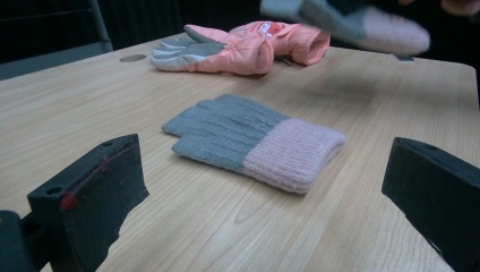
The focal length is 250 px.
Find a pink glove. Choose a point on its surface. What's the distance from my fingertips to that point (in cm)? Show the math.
Where the fingertips would meet: pixel (260, 152), depth ≈ 11.4 cm
Pink glove: pixel (299, 41), depth ≈ 36.7 cm
Ahead = object depth - fingertip depth = 36.7 - 11.4 = 25.3 cm
Right of the fingertips ≈ 7.9 cm
Down from the fingertips ≈ -15.0 cm
Total distance = √(ahead² + right² + down²) = √(25.3² + 7.9² + (-15.0)²) = 30.5 cm
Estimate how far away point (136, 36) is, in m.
1.936
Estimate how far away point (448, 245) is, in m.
0.066
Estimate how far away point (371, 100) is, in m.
0.287
